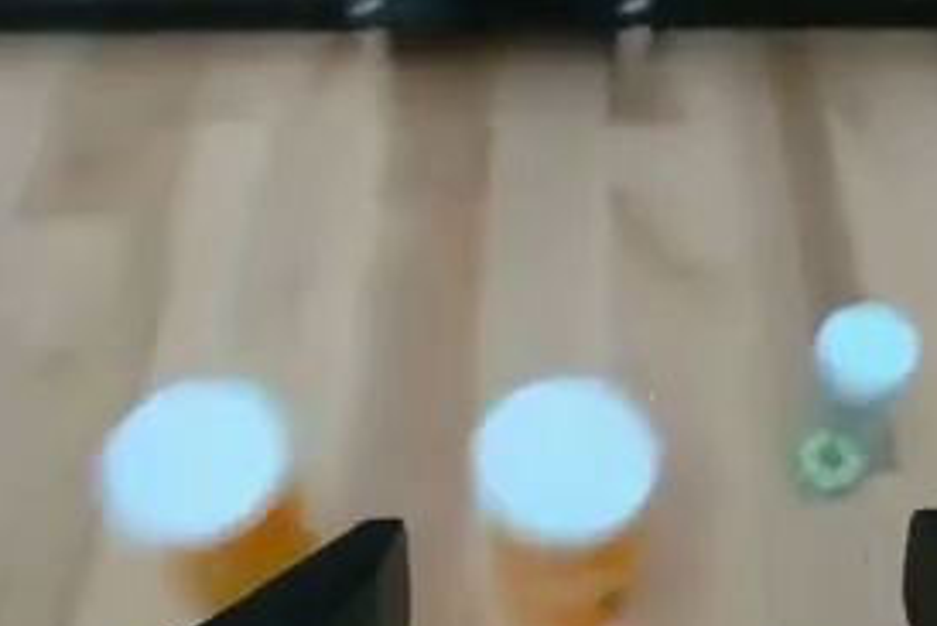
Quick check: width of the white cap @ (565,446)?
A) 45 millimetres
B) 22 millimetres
A
